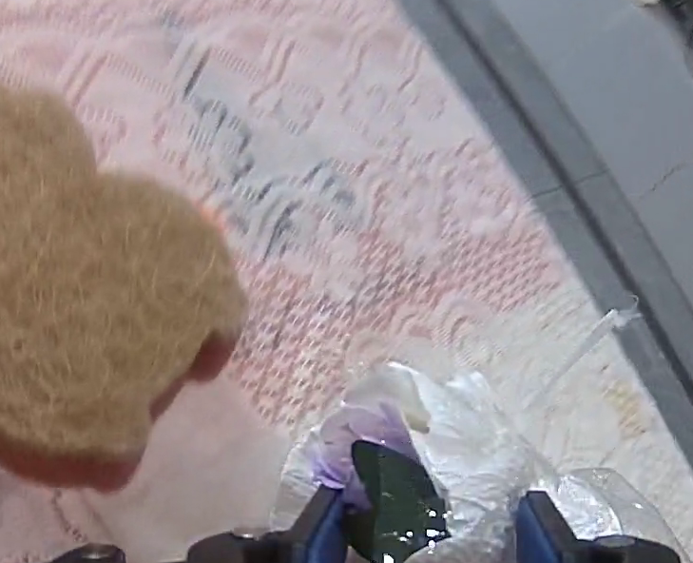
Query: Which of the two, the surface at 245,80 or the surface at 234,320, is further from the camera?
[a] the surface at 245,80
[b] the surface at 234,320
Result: [a]
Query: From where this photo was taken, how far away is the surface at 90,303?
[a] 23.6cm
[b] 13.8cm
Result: [b]
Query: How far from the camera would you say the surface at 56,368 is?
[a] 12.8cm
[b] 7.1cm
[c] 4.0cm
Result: [a]
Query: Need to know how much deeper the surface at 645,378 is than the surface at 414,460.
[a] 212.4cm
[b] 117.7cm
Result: [b]
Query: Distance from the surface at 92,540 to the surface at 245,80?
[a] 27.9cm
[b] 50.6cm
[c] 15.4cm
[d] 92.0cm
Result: [a]
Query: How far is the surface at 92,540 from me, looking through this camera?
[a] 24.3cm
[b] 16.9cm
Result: [a]
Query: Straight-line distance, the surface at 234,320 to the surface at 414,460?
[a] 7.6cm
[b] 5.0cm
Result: [b]
